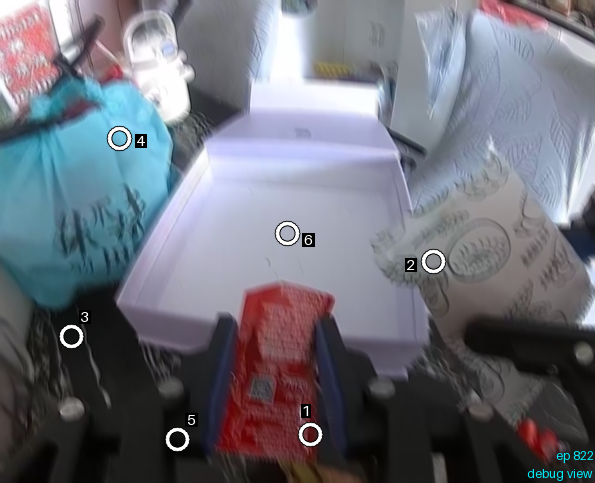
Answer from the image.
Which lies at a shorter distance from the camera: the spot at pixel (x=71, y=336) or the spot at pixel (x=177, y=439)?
The spot at pixel (x=177, y=439)

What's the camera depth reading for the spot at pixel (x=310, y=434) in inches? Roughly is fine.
4 inches

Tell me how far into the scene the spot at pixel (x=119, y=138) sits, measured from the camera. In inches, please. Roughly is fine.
9 inches

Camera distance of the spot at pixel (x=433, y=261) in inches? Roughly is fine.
5 inches

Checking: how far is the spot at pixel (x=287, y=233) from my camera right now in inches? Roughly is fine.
13 inches

